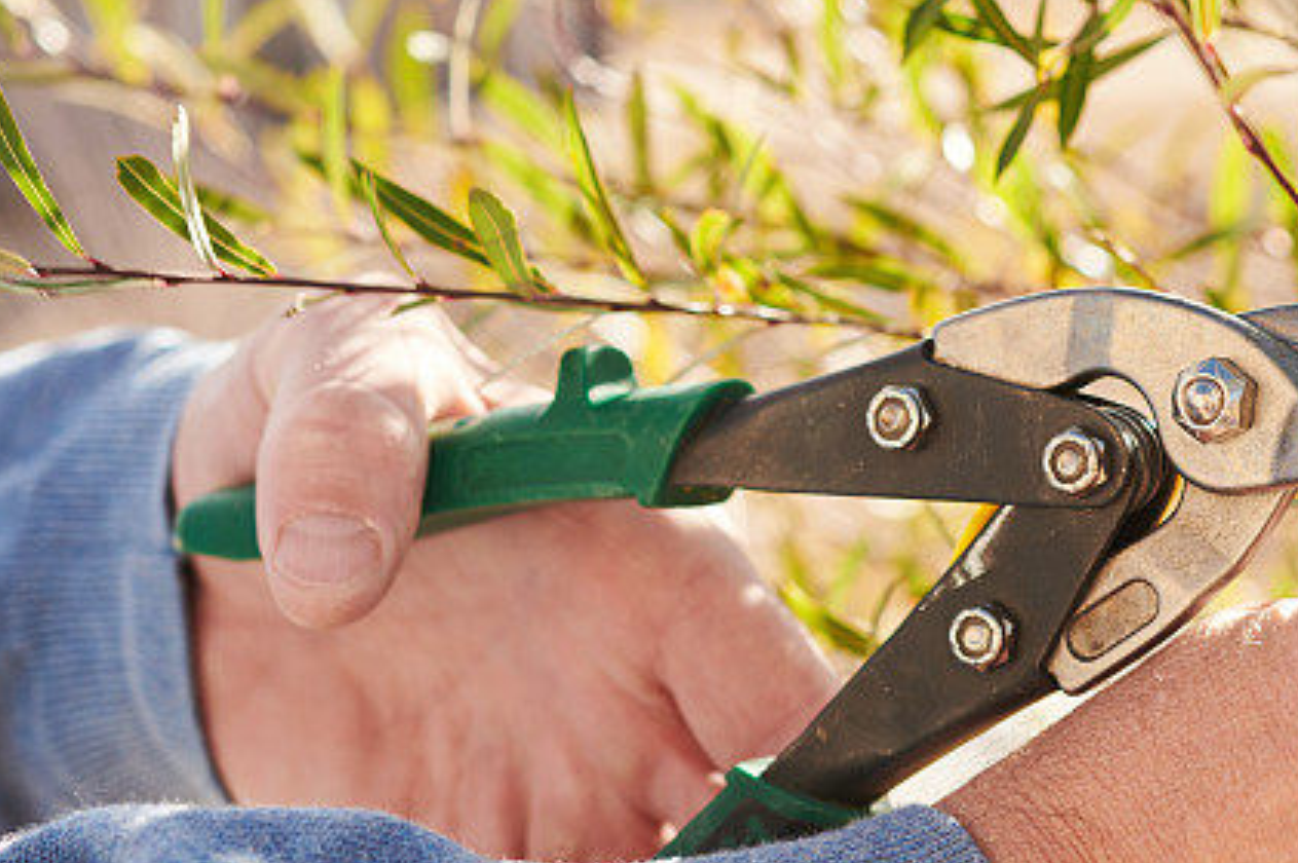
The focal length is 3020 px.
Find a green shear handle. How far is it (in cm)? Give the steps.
Position in the image: (525, 454)
Opposite edges: (174, 540), (747, 392)
Span in the image = √((747 - 174)² + (540 - 392)²) = 592 px
Physical span ≈ 11.2 cm
Depth = focal length · physical span / span in the image = 3020 · 11.2 / 592 = 57.1 cm
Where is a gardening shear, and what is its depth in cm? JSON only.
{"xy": [991, 426], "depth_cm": 52.8}
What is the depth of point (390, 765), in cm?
66.6
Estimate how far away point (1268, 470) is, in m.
0.493
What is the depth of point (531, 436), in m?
0.572
